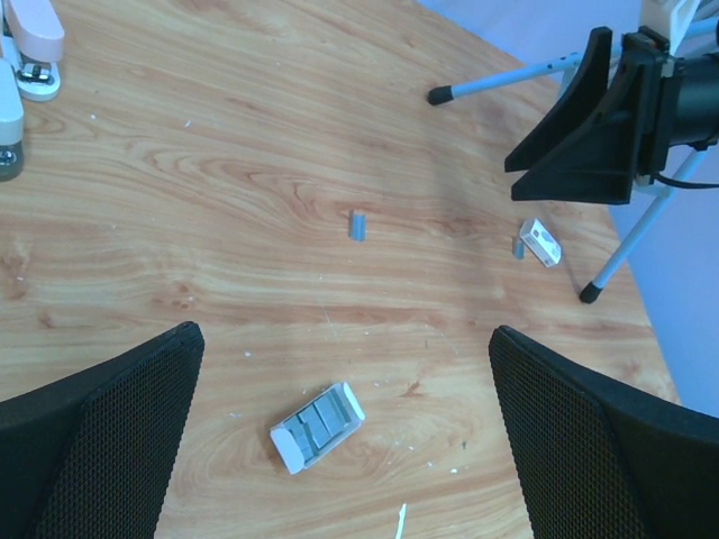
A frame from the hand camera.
distance camera the spot at pixel [191, 248]
Round it. Answer: 32 cm.
Along the viewing direction, how far away is the spot at pixel [26, 227]? Round it. Answer: 26 cm.
I'd like to know the distance between the spot at pixel [2, 151] and the spot at pixel [693, 263]. Round it. Answer: 83 cm.
Distance from camera to the spot at pixel [693, 263] minus distance to the spot at pixel [2, 151]: what is it? Round it. Answer: 47 cm.
Length of the straight line joining the spot at pixel [645, 279] and the spot at pixel [612, 496]? Round it. Answer: 80 cm.
Judging from the image, how far is the spot at pixel [26, 227] from the spot at pixel [290, 494]? Round it. Answer: 22 cm.
